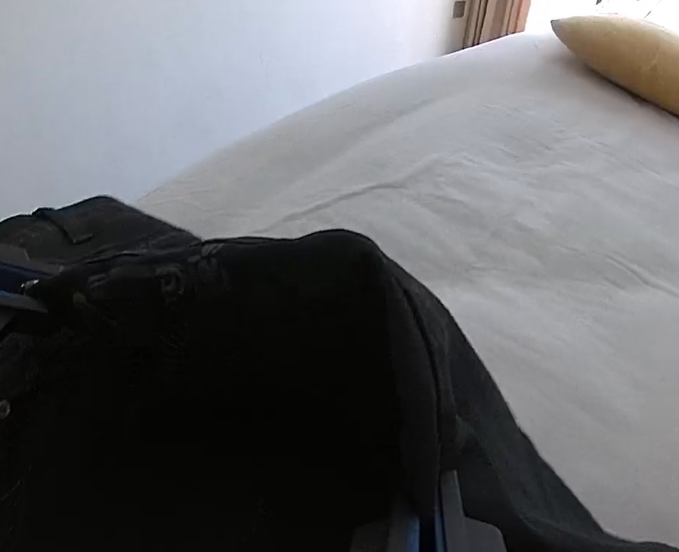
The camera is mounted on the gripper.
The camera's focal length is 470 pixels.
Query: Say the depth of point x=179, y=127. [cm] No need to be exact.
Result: Maybe 117 centimeters.
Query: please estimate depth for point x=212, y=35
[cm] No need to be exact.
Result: Somewhere near 109 centimeters.
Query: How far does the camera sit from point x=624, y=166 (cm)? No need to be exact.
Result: Its depth is about 45 centimeters.
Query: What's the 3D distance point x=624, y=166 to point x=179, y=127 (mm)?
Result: Straight line: 1072 millimeters.
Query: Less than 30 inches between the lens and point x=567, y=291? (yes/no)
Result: yes
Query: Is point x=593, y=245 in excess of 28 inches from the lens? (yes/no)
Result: no
